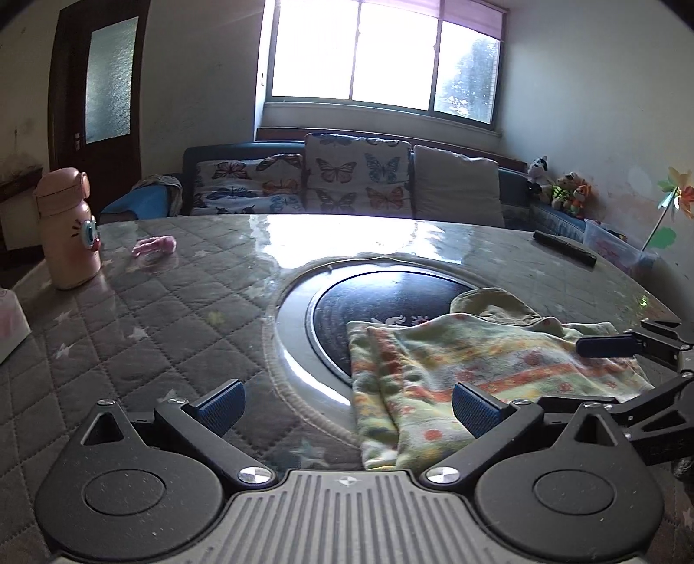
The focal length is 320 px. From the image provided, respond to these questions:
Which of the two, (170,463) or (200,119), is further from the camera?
(200,119)

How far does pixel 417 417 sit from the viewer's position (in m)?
0.19

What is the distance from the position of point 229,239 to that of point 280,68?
246.2 cm

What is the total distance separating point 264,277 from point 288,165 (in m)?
1.49

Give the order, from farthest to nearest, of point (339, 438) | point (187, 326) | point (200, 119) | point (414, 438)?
1. point (200, 119)
2. point (187, 326)
3. point (339, 438)
4. point (414, 438)

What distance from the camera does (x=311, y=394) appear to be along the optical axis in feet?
0.75

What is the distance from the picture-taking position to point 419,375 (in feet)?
0.75

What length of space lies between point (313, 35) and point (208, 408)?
2911 mm

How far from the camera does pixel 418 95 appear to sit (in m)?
2.34

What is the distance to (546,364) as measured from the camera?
0.767 feet

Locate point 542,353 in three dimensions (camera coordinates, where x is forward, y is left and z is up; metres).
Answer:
(0.243, -0.167, -0.042)

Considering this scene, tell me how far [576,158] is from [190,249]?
235.5cm

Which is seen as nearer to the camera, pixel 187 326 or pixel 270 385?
pixel 270 385

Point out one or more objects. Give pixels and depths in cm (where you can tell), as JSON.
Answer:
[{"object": "sofa", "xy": [356, 182], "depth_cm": 168.7}, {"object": "pink bottle", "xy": [65, 234]}, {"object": "dark round inset", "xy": [391, 295], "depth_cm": 36.2}, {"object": "black remote", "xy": [566, 249], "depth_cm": 58.9}, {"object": "folded fleece garment", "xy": [456, 369], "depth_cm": 23.9}, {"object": "quilted table", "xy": [174, 330], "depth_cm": 26.7}]

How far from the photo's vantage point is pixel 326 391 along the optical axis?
0.765 feet

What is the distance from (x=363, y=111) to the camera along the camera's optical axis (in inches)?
88.28

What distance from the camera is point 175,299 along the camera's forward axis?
12.19 inches

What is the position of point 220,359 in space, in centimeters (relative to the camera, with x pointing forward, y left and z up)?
(24.4, 10.5, -4.4)
